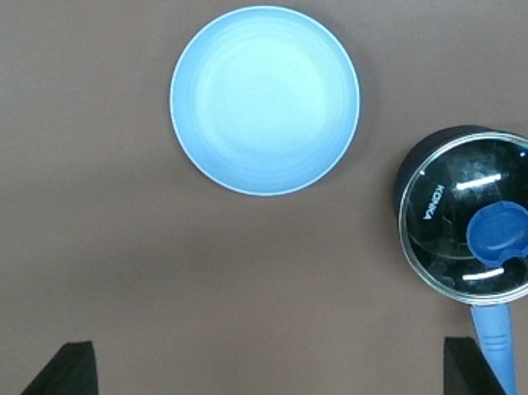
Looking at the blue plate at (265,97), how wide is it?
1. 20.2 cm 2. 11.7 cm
1. 20.2 cm
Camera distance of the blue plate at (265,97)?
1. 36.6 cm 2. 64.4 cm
2. 64.4 cm
